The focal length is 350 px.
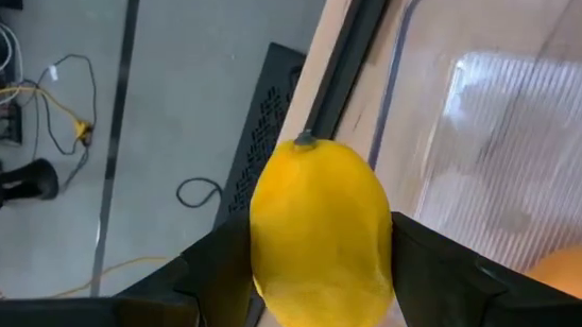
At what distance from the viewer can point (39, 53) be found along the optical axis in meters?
1.908

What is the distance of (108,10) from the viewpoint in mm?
1600

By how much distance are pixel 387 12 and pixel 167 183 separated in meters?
1.516

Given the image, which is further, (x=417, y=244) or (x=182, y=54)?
(x=182, y=54)

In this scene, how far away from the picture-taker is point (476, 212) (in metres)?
0.230

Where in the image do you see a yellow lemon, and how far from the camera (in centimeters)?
(319,236), 8.9 centimeters

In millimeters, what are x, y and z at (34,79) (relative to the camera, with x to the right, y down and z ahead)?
(-1488, -490, 1972)

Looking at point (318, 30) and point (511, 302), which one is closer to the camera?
point (511, 302)

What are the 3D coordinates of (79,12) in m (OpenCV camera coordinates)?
(-1.051, -0.750, 1.696)

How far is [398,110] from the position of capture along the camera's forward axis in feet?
0.799

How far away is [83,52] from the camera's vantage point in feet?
5.694

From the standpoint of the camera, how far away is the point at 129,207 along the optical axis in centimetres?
176.4

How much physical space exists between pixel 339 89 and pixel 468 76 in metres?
0.084

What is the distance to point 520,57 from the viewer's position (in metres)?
0.206

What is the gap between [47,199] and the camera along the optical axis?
6.886 ft

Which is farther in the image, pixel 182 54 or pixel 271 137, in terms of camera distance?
pixel 182 54

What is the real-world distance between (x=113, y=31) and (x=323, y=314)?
185.4 centimetres

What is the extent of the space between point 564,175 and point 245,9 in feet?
4.084
